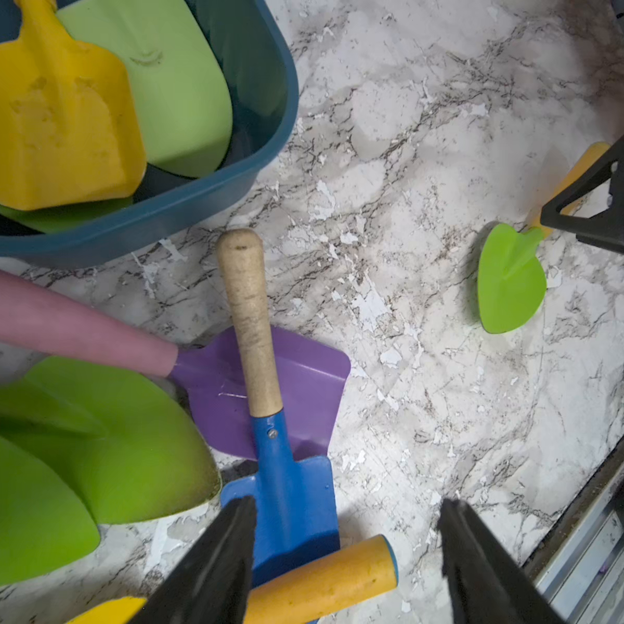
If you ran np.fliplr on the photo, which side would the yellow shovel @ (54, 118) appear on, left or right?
right
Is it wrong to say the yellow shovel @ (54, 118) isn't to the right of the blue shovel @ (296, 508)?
no
